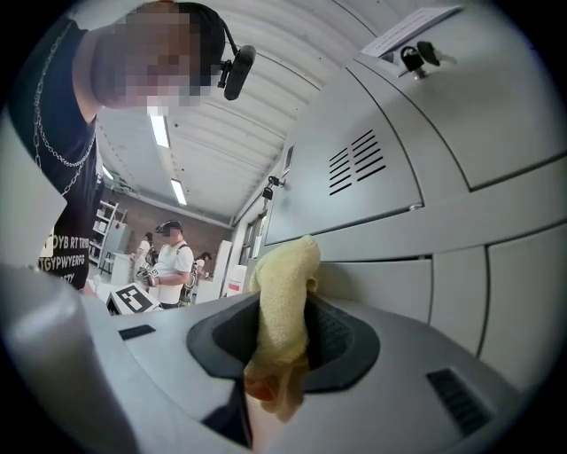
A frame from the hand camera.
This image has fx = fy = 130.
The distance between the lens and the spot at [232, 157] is 2.0 m.
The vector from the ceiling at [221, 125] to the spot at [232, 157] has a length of 0.6 m.
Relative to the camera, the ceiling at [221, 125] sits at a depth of 1.4 m.
